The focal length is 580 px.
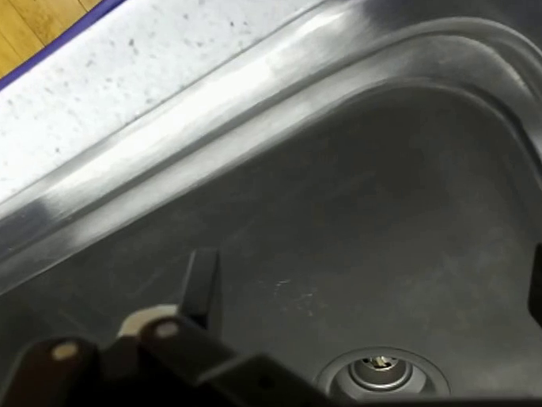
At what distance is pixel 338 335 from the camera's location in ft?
1.51

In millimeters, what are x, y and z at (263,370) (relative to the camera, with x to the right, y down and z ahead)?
(-1, 27, 94)

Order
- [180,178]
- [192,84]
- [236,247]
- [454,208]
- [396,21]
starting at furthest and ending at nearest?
[236,247], [454,208], [180,178], [192,84], [396,21]

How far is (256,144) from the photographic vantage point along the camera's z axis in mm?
249

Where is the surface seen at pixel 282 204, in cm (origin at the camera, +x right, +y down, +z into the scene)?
(0.8, 0.1, 40.5)

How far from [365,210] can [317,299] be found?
0.09 metres

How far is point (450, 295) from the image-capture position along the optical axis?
430mm

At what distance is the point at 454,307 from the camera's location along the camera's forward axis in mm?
435

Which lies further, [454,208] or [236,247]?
[236,247]

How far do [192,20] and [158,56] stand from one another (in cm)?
2.1

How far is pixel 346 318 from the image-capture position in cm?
45.2

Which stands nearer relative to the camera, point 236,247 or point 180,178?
point 180,178

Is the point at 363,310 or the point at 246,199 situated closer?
the point at 246,199

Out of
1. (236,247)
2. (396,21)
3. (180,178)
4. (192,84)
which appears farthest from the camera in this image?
(236,247)

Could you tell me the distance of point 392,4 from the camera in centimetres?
20.9

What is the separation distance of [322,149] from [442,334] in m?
0.18

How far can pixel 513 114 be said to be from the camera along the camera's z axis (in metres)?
0.23

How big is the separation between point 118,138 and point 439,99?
0.14 meters

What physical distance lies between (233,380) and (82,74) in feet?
0.59

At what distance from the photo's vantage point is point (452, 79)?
227 mm

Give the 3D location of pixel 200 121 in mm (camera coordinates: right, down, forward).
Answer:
(-29, -34, 239)

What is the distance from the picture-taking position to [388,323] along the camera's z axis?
0.45 metres

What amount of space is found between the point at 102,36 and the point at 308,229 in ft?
0.73
